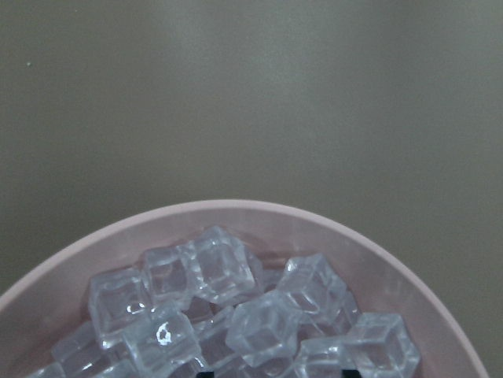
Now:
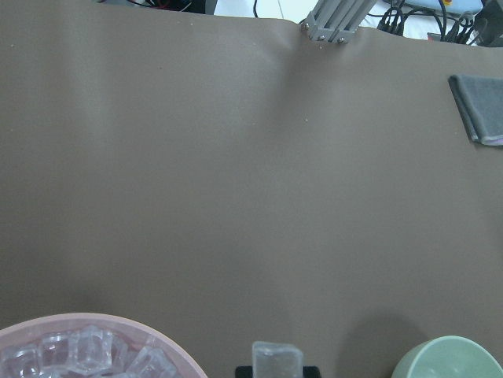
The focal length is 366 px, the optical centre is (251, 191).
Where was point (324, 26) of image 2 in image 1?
out of view
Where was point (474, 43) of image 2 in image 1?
out of view
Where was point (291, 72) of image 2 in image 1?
out of view
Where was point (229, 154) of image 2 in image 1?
[343, 30]
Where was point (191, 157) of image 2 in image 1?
[295, 35]
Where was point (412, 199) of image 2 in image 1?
out of view
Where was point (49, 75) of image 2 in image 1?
out of view
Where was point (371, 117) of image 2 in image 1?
out of view
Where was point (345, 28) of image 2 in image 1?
out of view
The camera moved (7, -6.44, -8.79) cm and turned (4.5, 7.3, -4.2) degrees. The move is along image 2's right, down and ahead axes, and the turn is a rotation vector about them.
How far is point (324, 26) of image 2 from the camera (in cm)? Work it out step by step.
In image 1: out of view, so can't triangulate
Depth by eye ≈ 49.9 cm
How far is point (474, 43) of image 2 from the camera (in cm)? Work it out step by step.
In image 1: out of view, so can't triangulate
Depth by eye ≈ 78.1 cm
